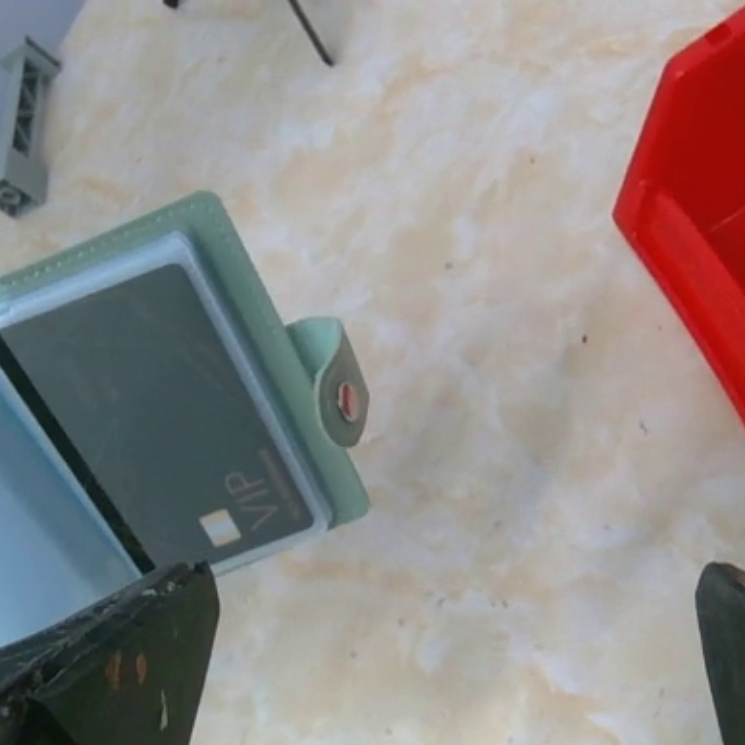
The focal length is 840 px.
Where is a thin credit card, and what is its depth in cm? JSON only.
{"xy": [122, 374], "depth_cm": 21.6}
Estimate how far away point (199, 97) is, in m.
0.527
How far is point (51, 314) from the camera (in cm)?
20.7
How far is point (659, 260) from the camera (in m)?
0.297
